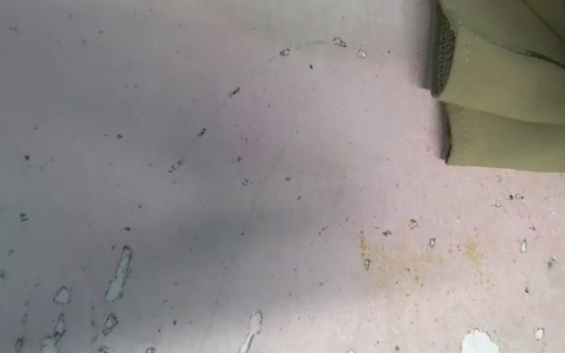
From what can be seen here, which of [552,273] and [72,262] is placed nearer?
[72,262]

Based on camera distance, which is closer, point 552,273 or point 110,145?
point 110,145

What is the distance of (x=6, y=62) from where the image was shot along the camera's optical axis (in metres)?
0.155

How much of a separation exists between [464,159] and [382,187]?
36 millimetres

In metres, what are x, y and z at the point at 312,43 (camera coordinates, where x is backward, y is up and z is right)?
(-0.168, 0.045, 0.013)

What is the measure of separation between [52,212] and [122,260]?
0.079 ft

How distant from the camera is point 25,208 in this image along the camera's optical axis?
0.153m

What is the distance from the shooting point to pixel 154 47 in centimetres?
16.1

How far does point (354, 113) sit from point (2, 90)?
109mm

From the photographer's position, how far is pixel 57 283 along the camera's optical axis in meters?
0.154

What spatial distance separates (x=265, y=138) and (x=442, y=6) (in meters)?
0.084

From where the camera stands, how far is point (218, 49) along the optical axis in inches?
6.43

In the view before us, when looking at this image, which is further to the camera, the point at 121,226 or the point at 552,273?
the point at 552,273

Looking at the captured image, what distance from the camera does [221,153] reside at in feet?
0.531

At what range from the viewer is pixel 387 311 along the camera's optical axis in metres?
0.167

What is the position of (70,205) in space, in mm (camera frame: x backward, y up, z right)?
(-155, -9, -63)

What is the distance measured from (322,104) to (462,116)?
56mm

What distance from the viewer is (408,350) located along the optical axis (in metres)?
0.167

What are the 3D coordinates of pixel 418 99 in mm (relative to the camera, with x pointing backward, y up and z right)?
(-173, 28, 55)

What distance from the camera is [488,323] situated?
6.78 inches

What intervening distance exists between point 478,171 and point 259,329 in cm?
10.3
